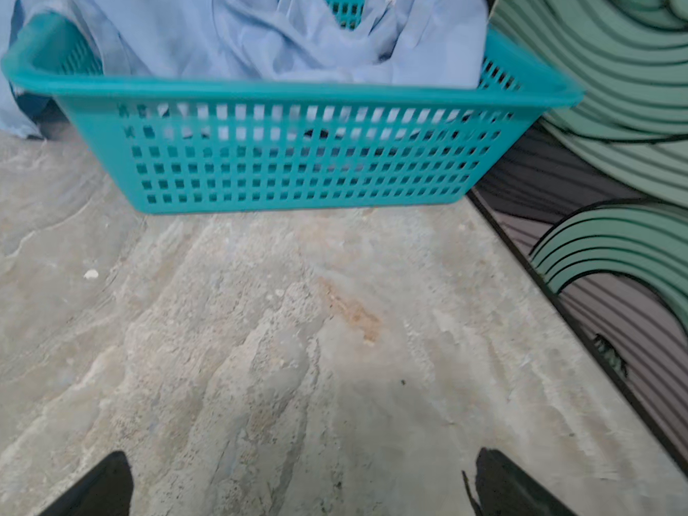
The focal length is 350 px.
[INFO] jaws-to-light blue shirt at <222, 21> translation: left: 6.2 centimetres, then up: 13.4 centimetres, then forward: 30.0 centimetres
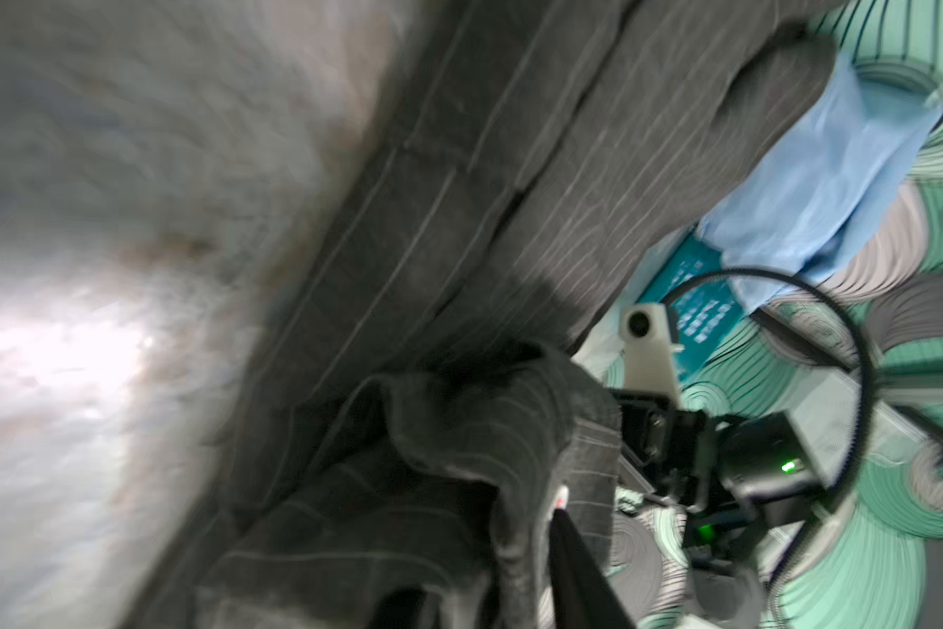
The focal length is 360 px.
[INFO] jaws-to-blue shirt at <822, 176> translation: right: 28.8 centimetres, then up: 5.4 centimetres, then forward: 26.6 centimetres
